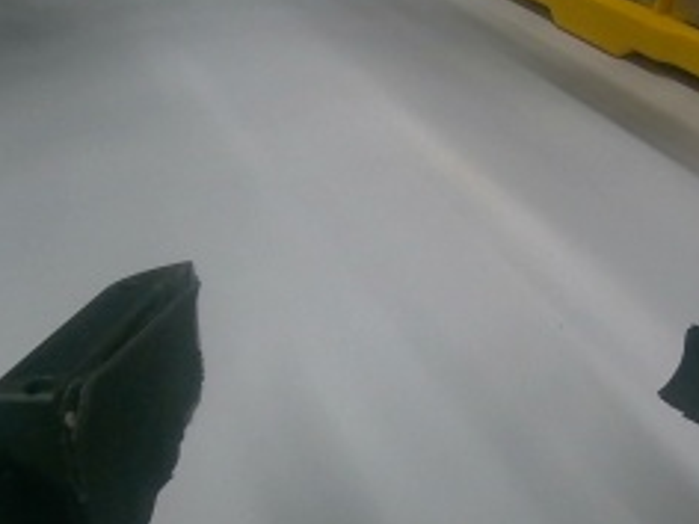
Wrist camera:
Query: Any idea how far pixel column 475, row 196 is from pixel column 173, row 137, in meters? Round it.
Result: That's roughly 0.14 meters.
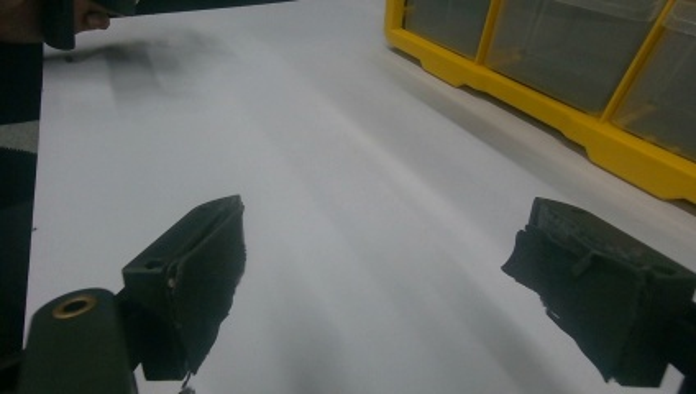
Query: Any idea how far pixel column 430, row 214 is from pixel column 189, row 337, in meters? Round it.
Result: That's roughly 0.17 meters.
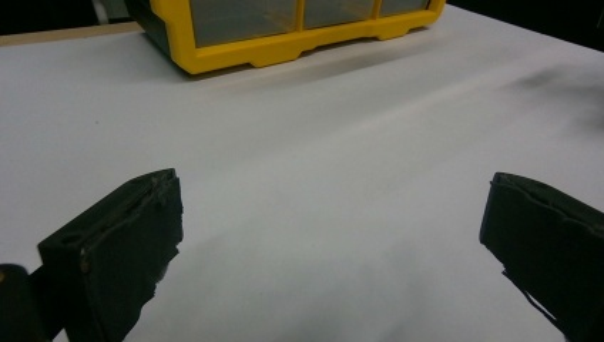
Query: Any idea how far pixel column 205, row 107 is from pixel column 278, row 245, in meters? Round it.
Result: That's roughly 0.14 meters.
